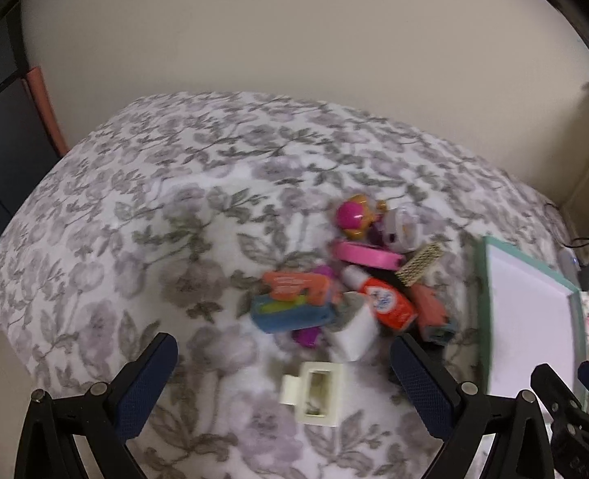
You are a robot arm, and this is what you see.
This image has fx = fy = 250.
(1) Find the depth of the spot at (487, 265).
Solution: 23.6 cm
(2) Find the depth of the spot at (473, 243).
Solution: 29.7 cm
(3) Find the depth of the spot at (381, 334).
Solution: 22.2 cm
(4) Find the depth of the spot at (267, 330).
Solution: 20.5 cm
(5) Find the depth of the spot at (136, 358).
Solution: 19.6 cm
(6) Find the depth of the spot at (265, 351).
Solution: 21.2 cm
